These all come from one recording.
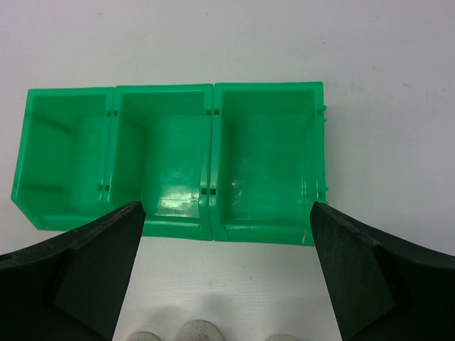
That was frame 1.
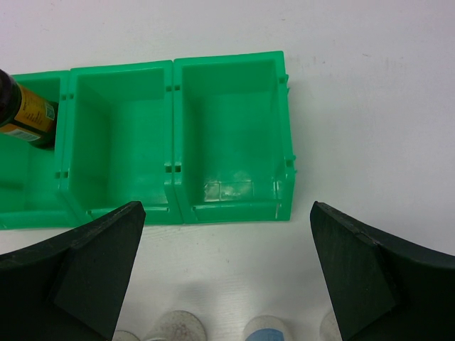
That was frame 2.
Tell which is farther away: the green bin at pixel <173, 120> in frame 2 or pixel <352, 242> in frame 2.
It would be the green bin at pixel <173, 120> in frame 2.
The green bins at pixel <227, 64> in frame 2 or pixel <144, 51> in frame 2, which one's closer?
That's the green bins at pixel <227, 64> in frame 2.
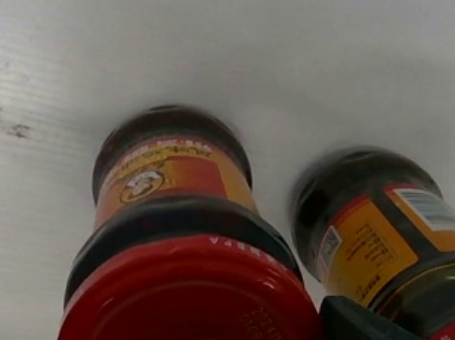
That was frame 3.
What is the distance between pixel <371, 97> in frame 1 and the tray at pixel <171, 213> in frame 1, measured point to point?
I get 30.9 centimetres.
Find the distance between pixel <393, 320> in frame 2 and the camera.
Its depth is about 7.3 centimetres.
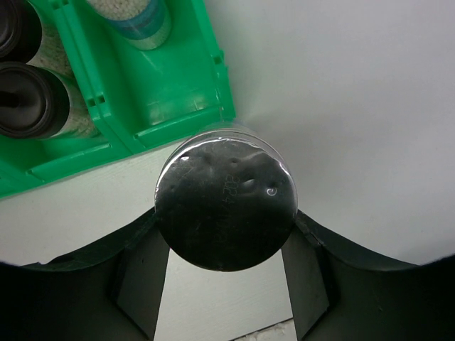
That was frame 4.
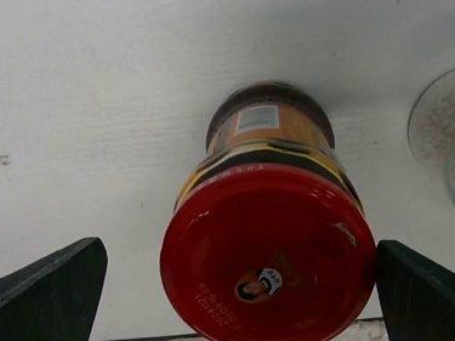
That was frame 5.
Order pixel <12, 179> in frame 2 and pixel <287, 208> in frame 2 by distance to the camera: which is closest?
Pixel <287, 208> in frame 2 is nearer the lens.
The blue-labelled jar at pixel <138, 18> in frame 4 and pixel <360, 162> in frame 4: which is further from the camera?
My answer is pixel <360, 162> in frame 4.
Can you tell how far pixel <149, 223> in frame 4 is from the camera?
It's about 10.9 centimetres away.
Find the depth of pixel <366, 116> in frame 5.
Roughly 25.4 centimetres from the viewpoint.
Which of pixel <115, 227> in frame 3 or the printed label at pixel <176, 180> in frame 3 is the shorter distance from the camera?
It looks like pixel <115, 227> in frame 3 is nearer.
